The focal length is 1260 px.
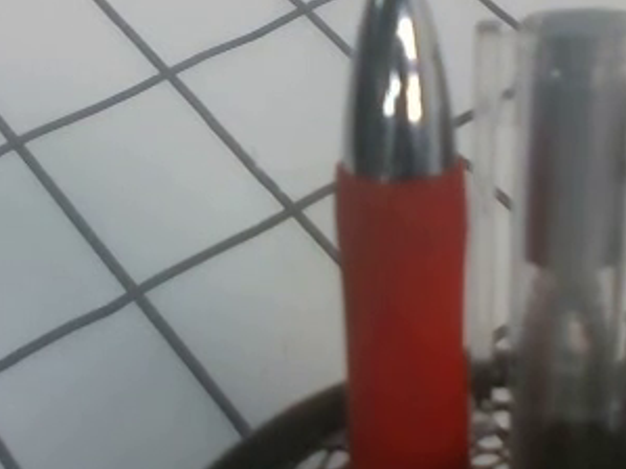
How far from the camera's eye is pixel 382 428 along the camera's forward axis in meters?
0.11

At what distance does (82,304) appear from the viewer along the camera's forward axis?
0.25m

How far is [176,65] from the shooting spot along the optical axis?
29.2cm

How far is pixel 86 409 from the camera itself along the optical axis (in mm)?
234

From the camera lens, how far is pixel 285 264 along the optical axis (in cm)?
25.9

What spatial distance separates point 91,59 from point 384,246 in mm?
198

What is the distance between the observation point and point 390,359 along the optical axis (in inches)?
4.30

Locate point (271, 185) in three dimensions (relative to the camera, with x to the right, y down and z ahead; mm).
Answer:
(-9, -11, 272)

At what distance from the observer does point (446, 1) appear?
31.4 cm

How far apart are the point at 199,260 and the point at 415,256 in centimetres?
15.5

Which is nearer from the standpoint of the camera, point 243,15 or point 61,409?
point 61,409

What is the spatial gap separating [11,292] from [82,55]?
68 mm

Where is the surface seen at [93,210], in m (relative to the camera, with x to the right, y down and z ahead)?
(-0.046, -0.005, 0.263)

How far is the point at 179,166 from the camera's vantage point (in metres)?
0.27

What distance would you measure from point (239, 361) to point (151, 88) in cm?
7.6

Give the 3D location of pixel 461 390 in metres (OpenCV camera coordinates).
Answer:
(0.013, 0.014, 0.112)

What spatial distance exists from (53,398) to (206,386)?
29 millimetres

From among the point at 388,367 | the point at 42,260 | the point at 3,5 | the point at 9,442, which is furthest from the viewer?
the point at 3,5

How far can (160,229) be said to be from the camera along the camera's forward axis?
262 mm

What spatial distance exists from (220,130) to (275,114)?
13mm

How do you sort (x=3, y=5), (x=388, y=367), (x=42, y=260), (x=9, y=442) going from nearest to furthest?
(x=388, y=367), (x=9, y=442), (x=42, y=260), (x=3, y=5)

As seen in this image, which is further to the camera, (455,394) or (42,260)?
(42,260)

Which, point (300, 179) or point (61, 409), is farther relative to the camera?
point (300, 179)
